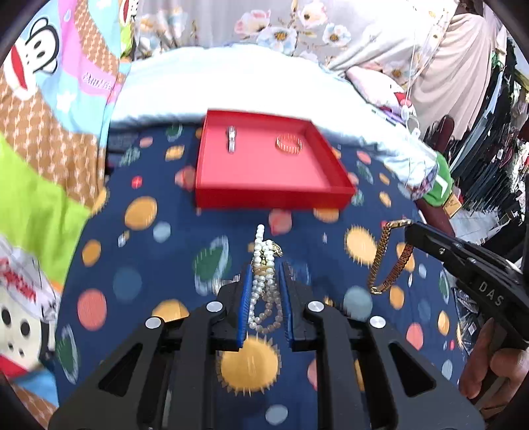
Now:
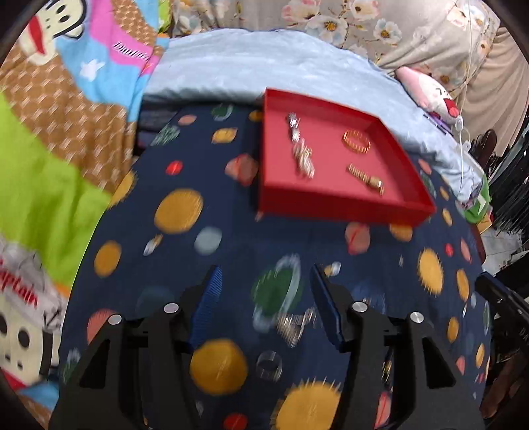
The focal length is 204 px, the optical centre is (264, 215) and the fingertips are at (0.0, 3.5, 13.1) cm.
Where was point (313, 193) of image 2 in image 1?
[240, 190]
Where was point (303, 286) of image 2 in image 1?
[231, 260]
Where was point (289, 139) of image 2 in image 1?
[227, 149]
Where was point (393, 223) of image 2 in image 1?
[318, 207]
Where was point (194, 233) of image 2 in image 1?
[151, 227]
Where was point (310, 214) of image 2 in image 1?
[237, 205]
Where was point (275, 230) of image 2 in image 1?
[211, 220]
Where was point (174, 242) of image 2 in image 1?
[138, 235]
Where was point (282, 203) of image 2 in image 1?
[212, 199]
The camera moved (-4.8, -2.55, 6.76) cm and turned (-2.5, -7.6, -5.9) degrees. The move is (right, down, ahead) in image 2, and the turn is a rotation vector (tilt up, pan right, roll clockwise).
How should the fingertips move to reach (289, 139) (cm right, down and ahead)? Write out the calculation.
Same point in image 1: (227, 149)
Lens distortion: too large to triangulate
Depth ≈ 30.3 cm
Right of the camera ≈ 3.9 cm
Down from the camera ≈ -11.9 cm
Offset = (right, down, depth) - fingertips = (3.9, -11.9, 30.3) - (0.0, 3.5, 13.1) = (3.9, -15.4, 17.2) cm
Between the fingers? no
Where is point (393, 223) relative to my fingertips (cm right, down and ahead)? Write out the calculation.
Same point in image 1: (318, 207)
Lens distortion: too large to triangulate
Depth ≈ 23.3 cm
Right of the camera ≈ 17.3 cm
Down from the camera ≈ 1.2 cm
Offset = (right, down, depth) - fingertips = (17.3, 1.2, 23.3) - (0.0, 3.5, 13.1) = (17.3, -2.3, 10.2) cm
Between the fingers? no
